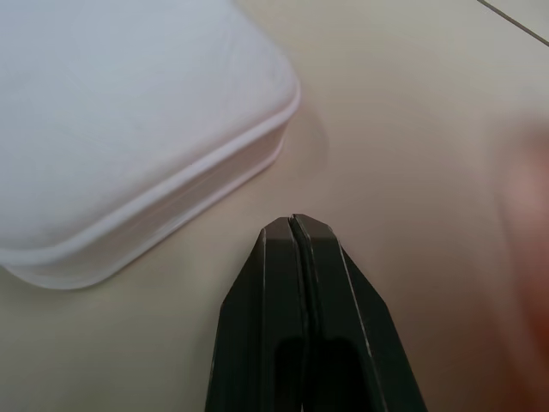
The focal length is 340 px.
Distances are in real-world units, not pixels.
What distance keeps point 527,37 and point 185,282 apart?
231 mm

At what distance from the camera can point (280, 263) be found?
0.07 meters

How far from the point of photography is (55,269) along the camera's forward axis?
0.07 meters

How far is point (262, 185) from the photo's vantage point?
0.353ft

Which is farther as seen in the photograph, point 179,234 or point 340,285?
point 179,234

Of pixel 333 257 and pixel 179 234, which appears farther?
pixel 179 234

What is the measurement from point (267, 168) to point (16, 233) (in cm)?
6.9

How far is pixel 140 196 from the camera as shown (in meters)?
0.07

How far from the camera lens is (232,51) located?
0.09m

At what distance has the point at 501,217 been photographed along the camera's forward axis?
0.13 meters

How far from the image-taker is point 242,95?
0.292 feet

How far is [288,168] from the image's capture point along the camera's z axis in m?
0.11

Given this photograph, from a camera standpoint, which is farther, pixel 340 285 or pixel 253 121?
pixel 253 121

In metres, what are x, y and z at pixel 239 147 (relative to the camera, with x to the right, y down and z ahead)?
(-0.008, -0.015, 0.086)

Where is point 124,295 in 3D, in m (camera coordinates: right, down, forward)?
(-0.037, 0.023, 0.087)

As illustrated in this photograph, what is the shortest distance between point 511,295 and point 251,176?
0.307ft

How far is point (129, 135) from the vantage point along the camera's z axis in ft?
0.25

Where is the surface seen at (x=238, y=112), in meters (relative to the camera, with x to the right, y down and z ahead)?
(-0.008, -0.024, 0.086)

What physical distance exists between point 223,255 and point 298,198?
0.100 ft

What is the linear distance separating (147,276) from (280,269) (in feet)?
0.14
